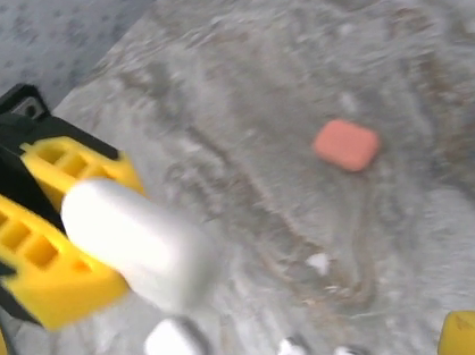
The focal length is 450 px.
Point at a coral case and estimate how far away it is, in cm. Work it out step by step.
Location: (347, 144)
Edges: (318, 133), (374, 156)
Apparent span = sqrt((374 - 318)^2 + (156 - 133)^2) = 61 px
Actual span ≈ 6.0 cm
Distance from the camera = focal length * actual span / apparent span = 450 * 6.0 / 61 = 44.3 cm
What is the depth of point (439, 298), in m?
0.342
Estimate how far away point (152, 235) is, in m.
0.148
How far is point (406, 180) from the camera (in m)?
0.402
